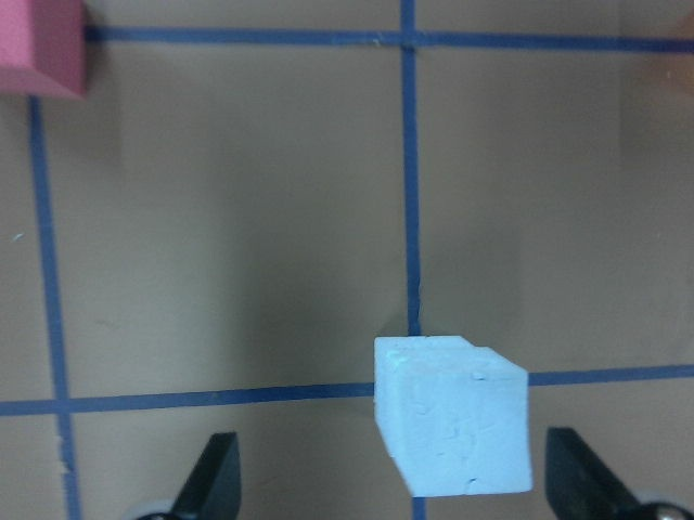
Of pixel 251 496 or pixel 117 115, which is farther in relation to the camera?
pixel 251 496

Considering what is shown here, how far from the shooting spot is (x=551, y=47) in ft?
1.137

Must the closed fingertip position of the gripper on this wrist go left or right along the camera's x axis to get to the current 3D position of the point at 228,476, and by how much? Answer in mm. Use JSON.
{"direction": "left", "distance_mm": 45}

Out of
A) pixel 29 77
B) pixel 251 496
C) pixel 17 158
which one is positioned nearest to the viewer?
pixel 29 77

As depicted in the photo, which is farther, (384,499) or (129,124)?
(384,499)

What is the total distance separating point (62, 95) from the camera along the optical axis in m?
0.316

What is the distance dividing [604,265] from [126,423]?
35.1cm

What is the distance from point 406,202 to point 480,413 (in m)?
0.154

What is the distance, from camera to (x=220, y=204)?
335 millimetres

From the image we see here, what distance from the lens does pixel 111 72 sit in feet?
1.051

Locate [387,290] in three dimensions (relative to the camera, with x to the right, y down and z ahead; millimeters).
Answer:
(26, 20, 349)

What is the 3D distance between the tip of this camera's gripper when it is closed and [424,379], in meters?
0.090

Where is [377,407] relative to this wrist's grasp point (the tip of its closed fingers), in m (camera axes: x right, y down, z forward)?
(0.007, 0.041, 0.180)

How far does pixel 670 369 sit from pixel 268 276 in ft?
0.996

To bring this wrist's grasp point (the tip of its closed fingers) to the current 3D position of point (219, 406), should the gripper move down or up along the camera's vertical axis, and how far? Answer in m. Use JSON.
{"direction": "down", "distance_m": 0.042}

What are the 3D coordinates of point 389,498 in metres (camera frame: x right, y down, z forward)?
(0.029, 0.170, 0.360)

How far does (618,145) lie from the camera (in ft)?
1.167

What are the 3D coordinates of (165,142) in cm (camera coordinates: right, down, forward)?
(-12.0, -7.8, 32.8)

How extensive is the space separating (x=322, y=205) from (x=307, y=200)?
0.035 feet

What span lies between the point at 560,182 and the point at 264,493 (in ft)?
0.989

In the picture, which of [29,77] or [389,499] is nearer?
[29,77]

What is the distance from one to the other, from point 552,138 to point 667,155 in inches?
3.44

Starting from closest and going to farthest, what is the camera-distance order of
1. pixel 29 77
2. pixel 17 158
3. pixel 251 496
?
pixel 29 77 → pixel 17 158 → pixel 251 496

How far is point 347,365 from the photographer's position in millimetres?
350

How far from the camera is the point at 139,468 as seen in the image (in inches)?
13.47

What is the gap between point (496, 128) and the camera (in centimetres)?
34.7

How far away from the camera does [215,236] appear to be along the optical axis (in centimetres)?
33.6
